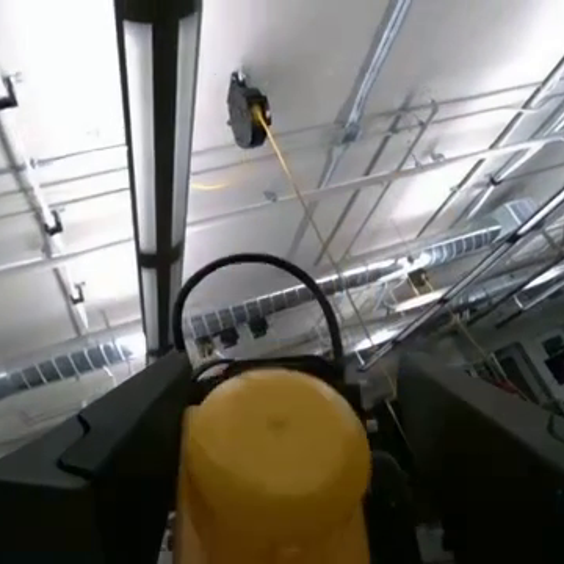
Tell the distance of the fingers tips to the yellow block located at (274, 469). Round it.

0.04 m.

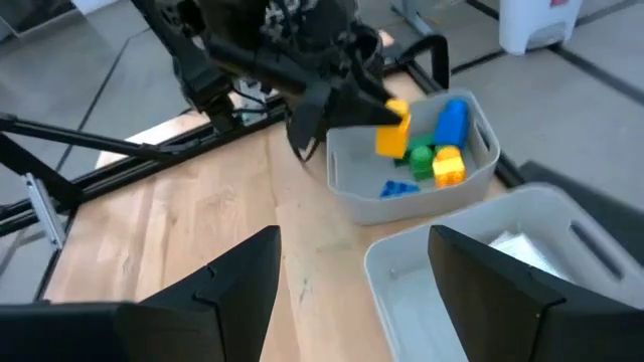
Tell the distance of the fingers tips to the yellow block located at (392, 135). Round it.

0.26 m.

